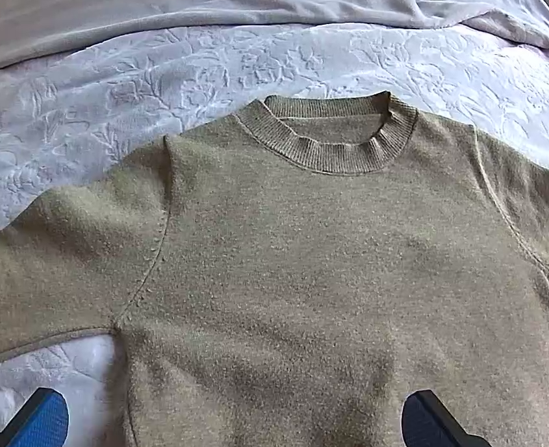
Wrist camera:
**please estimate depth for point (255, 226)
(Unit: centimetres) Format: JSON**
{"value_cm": 35.6}

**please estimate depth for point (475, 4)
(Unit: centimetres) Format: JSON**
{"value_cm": 61.5}

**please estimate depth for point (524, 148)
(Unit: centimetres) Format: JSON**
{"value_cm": 45.7}

